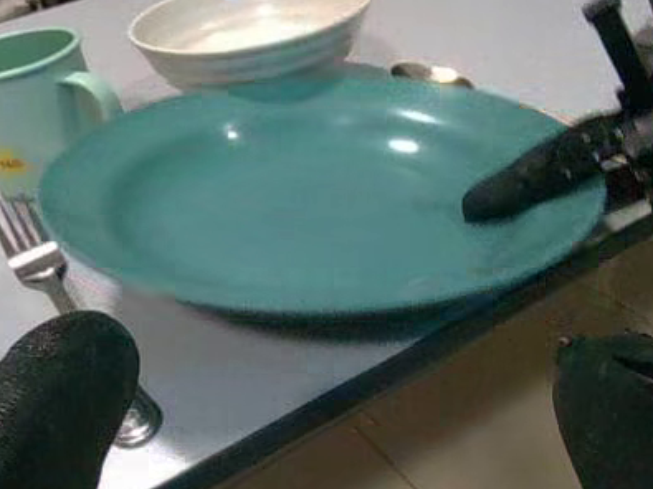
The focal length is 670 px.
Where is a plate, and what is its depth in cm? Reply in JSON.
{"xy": [278, 195], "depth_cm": 34.6}
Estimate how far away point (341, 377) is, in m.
0.258
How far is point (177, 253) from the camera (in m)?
0.309
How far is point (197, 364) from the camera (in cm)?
27.3
